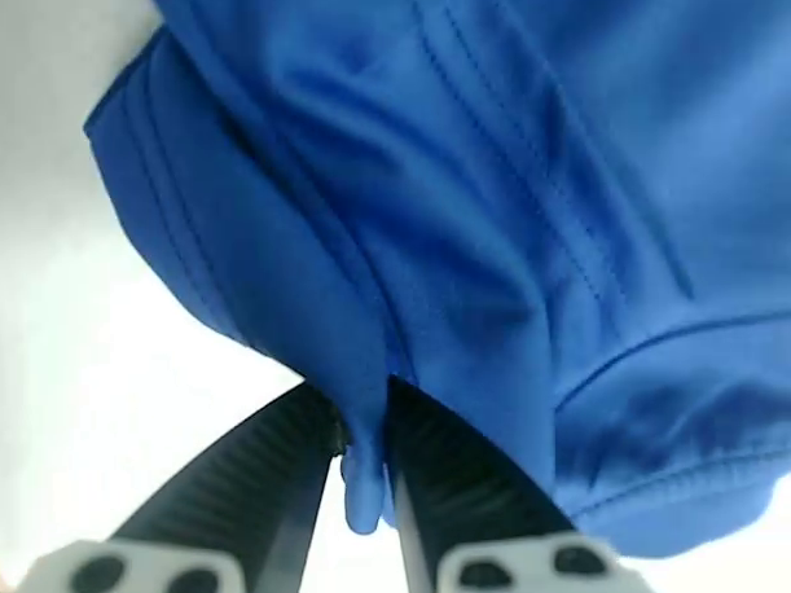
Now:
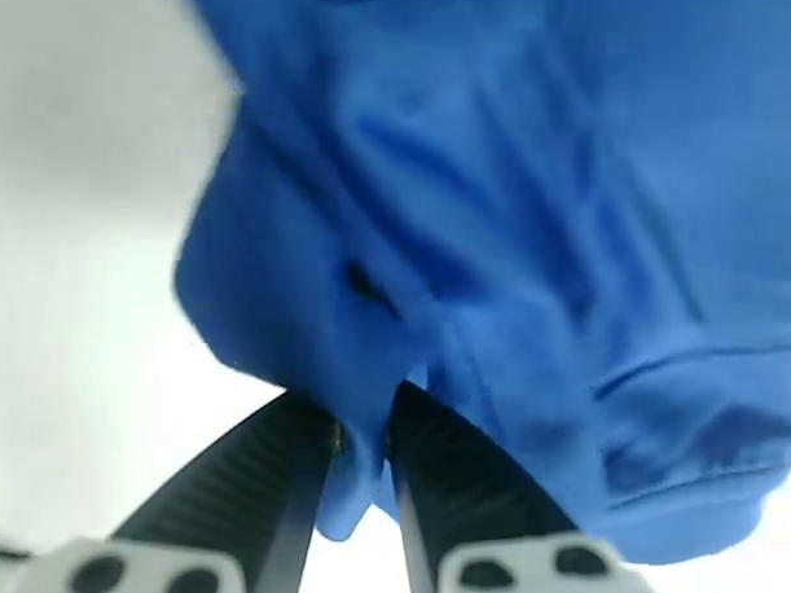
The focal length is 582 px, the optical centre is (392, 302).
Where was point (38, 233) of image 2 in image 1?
out of view
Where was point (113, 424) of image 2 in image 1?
[19, 369]
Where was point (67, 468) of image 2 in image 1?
out of view
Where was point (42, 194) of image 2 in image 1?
out of view
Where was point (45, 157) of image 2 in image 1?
out of view
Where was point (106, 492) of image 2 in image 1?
[11, 449]
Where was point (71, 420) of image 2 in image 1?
out of view
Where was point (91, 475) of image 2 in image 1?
out of view
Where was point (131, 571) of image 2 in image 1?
on the gripper
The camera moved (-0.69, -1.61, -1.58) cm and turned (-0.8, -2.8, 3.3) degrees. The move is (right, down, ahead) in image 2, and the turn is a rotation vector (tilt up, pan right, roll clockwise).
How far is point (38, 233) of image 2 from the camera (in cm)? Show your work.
Match in image 1: out of view, so can't triangulate
Depth ≈ 15.7 cm
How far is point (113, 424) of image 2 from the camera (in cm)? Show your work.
Match in image 1: (19, 369)
Lens distortion: small
Corrected for the turn = (19, 369) rotated by (0.8, 2.8, -3.3) degrees = (63, 379)
Shift in x = 63 - 113 = -50 px
Pixels from centre = 63 - 392 = -329 px
Depth = (focal length · move right - pixels from centre · move ahead) / shift = (582 · (-0.69) - (-329) · (-1.58)) / (-50) = (-401.58 - 519.82) / (-50) = -921.4 / (-50) = 18.4 cm
